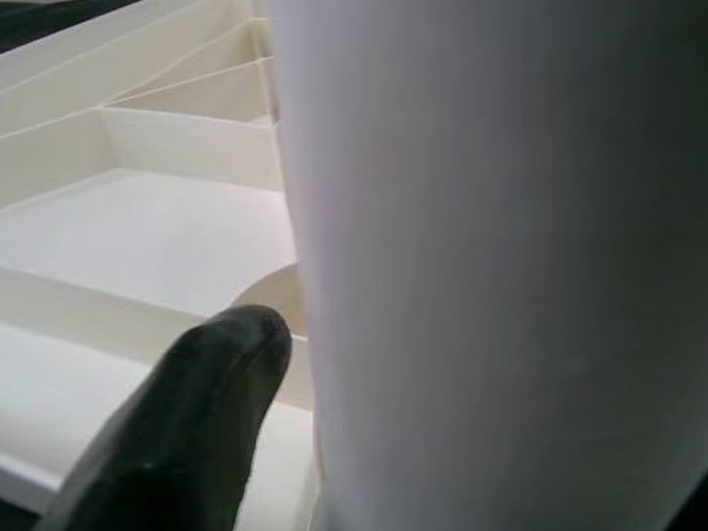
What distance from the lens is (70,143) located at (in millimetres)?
263

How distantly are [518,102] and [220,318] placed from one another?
2.20 inches

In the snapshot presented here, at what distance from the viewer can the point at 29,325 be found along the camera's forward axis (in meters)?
0.180

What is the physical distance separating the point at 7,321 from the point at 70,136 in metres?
0.119

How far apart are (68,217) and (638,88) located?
242 millimetres

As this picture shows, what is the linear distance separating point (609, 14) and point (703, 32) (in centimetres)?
1.1

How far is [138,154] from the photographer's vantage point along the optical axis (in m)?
0.268

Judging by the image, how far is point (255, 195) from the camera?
0.246 metres

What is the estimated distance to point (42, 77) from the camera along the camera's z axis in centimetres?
30.9

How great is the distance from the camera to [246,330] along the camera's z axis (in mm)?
82

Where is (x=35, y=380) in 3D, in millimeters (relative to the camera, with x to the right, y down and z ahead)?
(-99, 36, 162)

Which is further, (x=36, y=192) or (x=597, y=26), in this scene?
(x=36, y=192)

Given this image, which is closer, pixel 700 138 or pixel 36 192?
pixel 700 138

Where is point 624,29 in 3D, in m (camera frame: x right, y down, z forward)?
(0.034, -0.030, 0.063)

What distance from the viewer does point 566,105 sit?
0.220 feet

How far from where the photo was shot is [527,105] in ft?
0.227

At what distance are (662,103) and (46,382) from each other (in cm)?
17.6

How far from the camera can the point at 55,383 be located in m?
0.161

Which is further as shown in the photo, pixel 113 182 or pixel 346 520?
pixel 113 182

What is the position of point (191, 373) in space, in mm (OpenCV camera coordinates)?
(-21, 14, 67)
